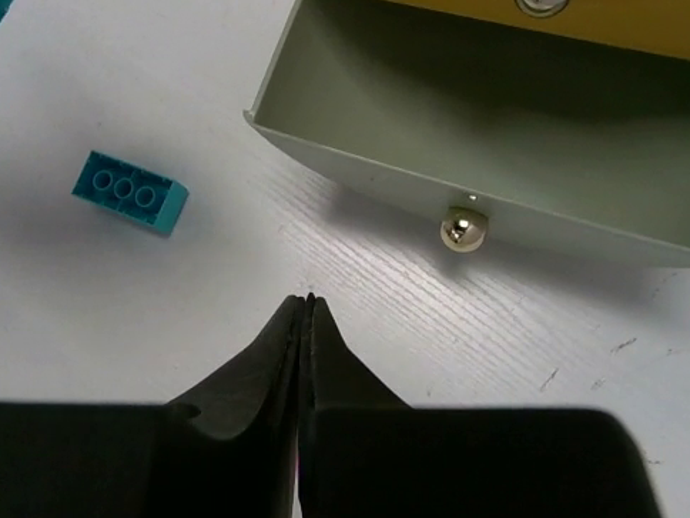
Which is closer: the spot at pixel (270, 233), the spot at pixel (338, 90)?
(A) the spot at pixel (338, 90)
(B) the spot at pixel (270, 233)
A
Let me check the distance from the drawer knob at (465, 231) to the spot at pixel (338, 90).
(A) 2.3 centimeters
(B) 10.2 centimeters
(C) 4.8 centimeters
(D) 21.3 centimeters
B
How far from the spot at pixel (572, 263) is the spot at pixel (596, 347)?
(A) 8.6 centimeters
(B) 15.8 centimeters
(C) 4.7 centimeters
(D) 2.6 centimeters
C
